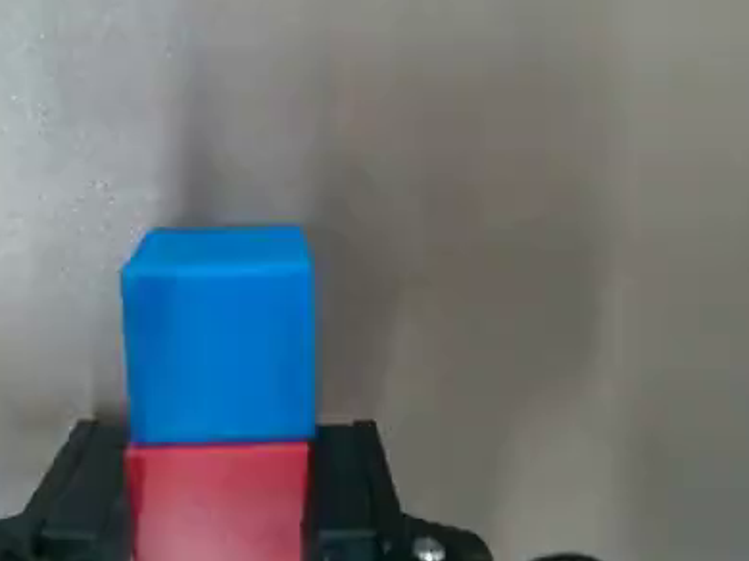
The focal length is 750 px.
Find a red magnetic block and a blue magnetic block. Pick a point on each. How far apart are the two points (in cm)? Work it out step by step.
Red magnetic block: at (216, 508), depth ≈ 13.2 cm
Blue magnetic block: at (219, 298), depth ≈ 13.2 cm
Gap across the image ≈ 3.7 cm
Depth gap = 13.2 - 13.2 = 0.0 cm
Distance = sqrt(gap across the image^2 + depth gap^2) = sqrt(3.7^2 + 0.0^2) = 3.7 cm
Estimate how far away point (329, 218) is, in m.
0.17
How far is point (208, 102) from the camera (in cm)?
16.6
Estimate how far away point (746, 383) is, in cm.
18.2
